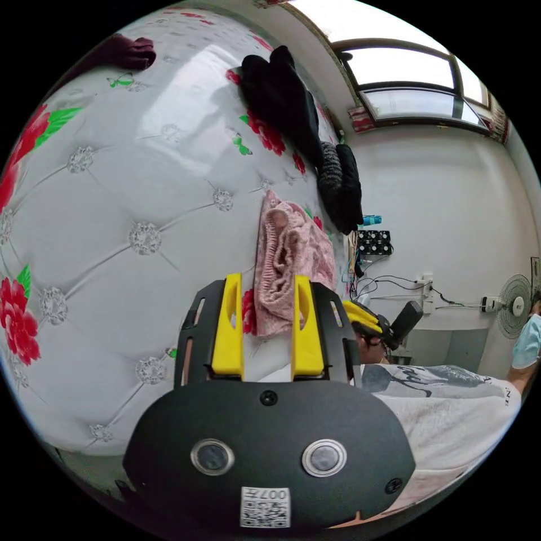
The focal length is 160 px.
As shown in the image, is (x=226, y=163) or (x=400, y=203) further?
(x=400, y=203)

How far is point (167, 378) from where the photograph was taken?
0.138 m

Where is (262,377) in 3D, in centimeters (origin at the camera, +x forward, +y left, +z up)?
(27.3, 2.0, -20.0)

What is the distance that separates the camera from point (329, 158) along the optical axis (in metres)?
0.502

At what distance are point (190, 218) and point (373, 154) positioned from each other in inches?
75.04

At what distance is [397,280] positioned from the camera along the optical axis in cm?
111.4

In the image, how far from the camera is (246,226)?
25.1cm

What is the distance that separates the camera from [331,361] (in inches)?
2.53

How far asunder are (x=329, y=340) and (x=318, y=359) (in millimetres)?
13

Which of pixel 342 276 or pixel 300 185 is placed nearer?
pixel 300 185

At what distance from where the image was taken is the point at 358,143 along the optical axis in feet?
4.009

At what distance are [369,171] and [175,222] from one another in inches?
70.44

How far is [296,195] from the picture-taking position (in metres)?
0.408

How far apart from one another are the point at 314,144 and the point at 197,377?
602 mm

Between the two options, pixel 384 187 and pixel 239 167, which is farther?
pixel 384 187

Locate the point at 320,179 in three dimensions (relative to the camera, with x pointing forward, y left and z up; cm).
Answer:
(53.2, -18.5, 36.9)

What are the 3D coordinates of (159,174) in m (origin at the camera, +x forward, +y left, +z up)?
(0.133, 0.130, 0.116)

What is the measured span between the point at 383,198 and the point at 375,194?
91 millimetres

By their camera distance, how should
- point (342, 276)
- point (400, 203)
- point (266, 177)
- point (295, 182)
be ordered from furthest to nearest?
point (400, 203) → point (342, 276) → point (295, 182) → point (266, 177)

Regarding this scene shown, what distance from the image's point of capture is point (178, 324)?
6.26 inches

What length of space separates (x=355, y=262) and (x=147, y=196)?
1.284 m

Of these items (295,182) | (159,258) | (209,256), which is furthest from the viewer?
(295,182)

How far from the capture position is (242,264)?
0.796 ft
